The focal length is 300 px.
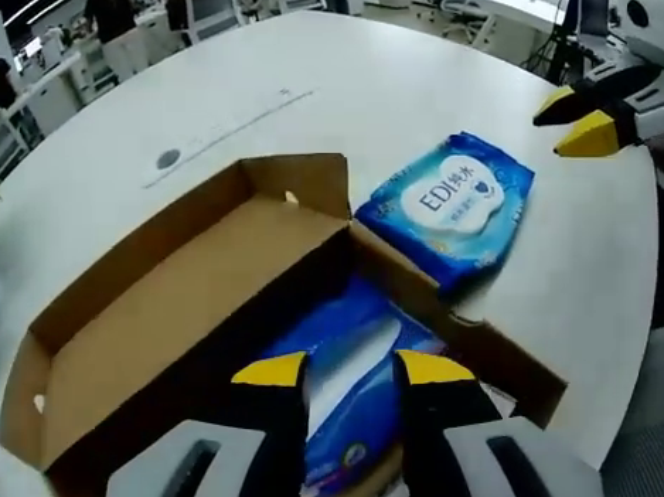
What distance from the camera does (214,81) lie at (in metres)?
0.496

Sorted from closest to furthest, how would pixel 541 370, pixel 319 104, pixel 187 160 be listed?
1. pixel 541 370
2. pixel 187 160
3. pixel 319 104

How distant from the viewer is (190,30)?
1685 mm

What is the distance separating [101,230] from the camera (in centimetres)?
30.3

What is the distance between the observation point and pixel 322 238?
0.541 ft

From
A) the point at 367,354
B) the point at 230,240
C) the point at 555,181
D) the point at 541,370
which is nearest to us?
the point at 541,370

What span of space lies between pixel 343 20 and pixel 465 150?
70.7 cm

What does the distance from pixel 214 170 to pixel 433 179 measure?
0.253 meters

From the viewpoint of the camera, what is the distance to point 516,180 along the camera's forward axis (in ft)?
0.829

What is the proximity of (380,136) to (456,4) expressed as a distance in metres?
3.638

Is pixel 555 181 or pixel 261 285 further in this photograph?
pixel 555 181

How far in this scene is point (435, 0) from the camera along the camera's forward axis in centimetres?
281.9

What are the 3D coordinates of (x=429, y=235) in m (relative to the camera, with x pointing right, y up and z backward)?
(0.076, 0.009, -0.224)

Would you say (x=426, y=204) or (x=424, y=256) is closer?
(x=424, y=256)

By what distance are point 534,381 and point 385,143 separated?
302 millimetres

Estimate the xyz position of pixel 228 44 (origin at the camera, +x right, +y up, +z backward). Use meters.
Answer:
(-0.297, 0.546, -0.645)

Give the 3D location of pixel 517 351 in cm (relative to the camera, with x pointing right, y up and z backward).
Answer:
(8.8, -5.2, -11.9)

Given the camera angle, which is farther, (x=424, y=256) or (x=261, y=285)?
(x=424, y=256)

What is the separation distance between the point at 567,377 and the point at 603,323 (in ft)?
0.245

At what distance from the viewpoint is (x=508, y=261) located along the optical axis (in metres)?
0.241

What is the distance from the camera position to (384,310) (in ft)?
0.564

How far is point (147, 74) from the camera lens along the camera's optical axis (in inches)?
24.03

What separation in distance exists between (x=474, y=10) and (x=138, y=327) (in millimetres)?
3760
